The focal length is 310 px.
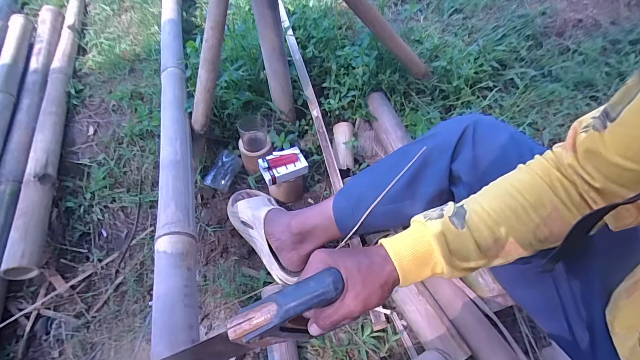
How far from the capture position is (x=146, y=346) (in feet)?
1.931

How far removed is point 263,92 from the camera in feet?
2.788

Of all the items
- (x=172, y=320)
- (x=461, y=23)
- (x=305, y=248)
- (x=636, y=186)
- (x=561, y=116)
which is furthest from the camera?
(x=461, y=23)

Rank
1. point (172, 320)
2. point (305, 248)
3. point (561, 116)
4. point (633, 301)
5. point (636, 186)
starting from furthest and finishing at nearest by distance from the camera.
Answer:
point (561, 116), point (305, 248), point (172, 320), point (633, 301), point (636, 186)

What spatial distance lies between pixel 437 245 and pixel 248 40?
2.444 feet

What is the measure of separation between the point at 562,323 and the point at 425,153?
0.286 m

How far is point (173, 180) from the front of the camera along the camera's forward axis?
1.834 feet

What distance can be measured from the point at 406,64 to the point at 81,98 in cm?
93.4

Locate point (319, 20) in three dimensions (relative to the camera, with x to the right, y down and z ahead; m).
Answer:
(-0.001, -0.466, 0.916)

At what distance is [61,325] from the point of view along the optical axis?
608 millimetres

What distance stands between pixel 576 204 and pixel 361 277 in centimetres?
22.8

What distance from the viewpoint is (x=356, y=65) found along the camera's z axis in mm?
883

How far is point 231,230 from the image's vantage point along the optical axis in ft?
2.403

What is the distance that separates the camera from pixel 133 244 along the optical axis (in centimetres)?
71.7

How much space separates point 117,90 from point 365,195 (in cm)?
77.9

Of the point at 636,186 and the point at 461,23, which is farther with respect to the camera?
the point at 461,23

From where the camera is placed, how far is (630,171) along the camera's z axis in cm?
26.7

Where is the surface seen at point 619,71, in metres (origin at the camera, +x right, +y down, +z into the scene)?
(0.901, -0.325, 0.944)

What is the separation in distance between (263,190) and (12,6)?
4.712ft

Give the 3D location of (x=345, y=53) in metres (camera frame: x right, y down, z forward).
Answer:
(0.070, -0.351, 0.871)

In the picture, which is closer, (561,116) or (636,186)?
(636,186)

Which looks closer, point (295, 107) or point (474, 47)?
point (295, 107)

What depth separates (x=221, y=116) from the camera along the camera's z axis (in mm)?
830
